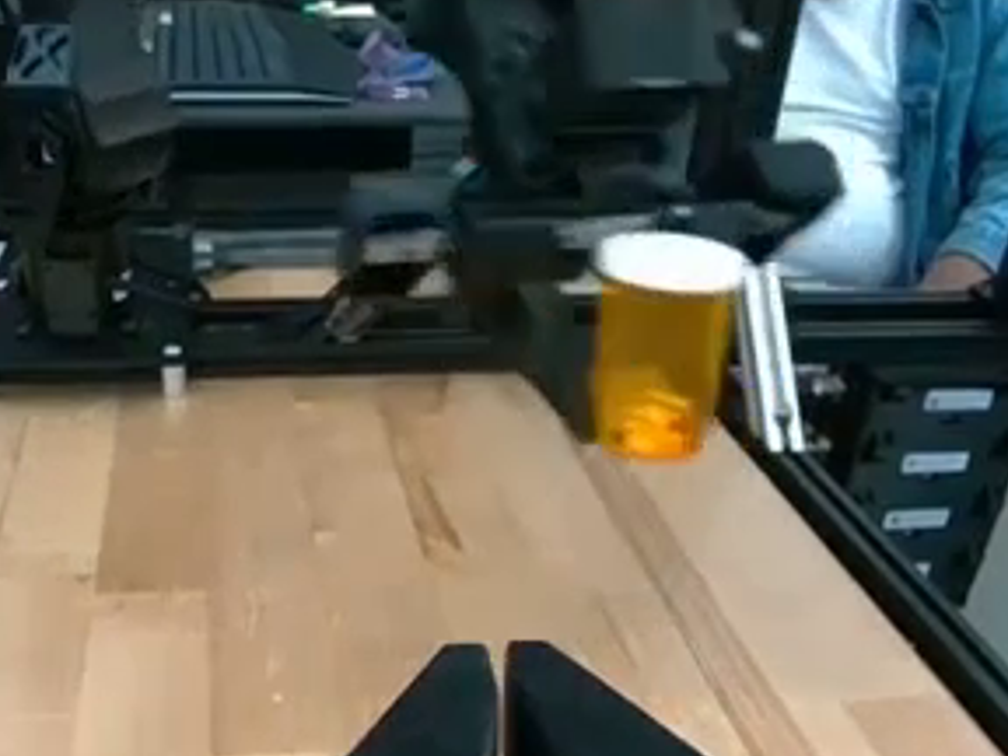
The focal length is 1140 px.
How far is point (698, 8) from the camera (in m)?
0.366
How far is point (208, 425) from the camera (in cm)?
59.6
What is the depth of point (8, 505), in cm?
52.0
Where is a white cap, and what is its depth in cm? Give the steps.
Pixel: (656, 260)
Endpoints: (593, 262), (750, 262)
Size in pixels = 750 − 593 = 157 px
True size ≈ 5.0 cm
Distance = focal length × true size ÷ size in pixels = 1140 × 5.0 ÷ 157 = 36.3 cm
